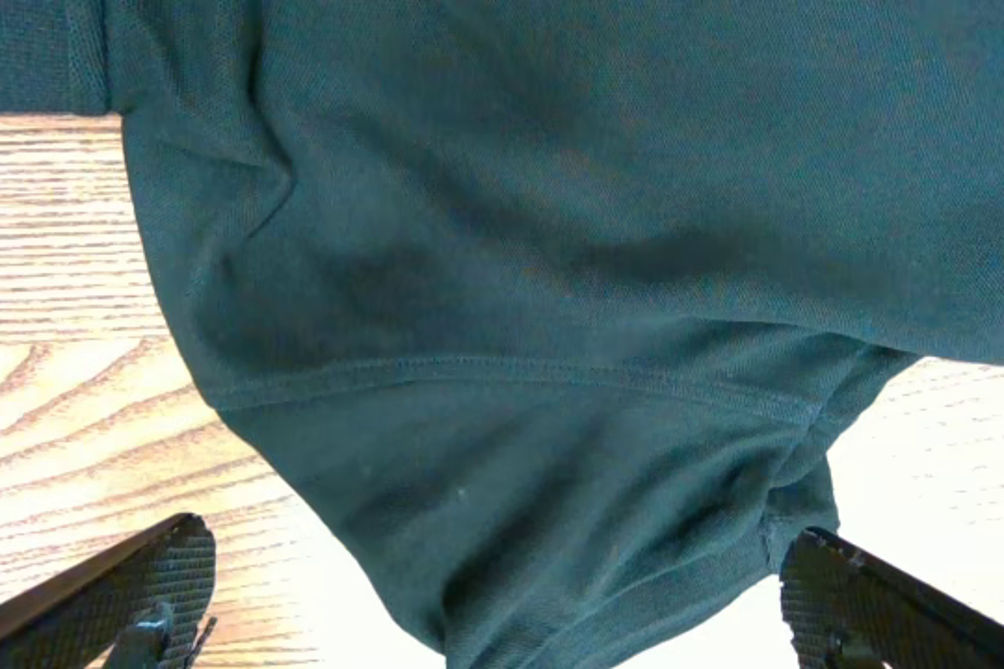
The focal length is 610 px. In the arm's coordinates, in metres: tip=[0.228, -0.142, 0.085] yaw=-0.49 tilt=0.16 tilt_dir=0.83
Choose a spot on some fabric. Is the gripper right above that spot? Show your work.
Fabric: at (568, 240)
Where the gripper would land: (488, 357)
Error right in the picture ~ 0.023 m
Error up in the picture ~ 0.036 m
Picture right, in the arm's axes = (cos(yaw), sin(yaw)) = (cos(-0.49), sin(-0.49)) = (0.882, -0.471)
Picture up, in the arm's axes = (-sin(yaw), cos(yaw)) = (0.471, 0.882)
Move = error right * picture right + error up * picture up = 0.023 * (0.882, -0.471) + 0.036 * (0.471, 0.882) = (0.037, 0.021) m
Goal = tip + move = (0.228, -0.142) + (0.037, 0.021) = (0.265, -0.121) m
Length of the move = sqrt(0.037**2 + 0.021**2) = 0.043 m
Lined up (within 0.02 m)? 0.043 >= 0.02, so no
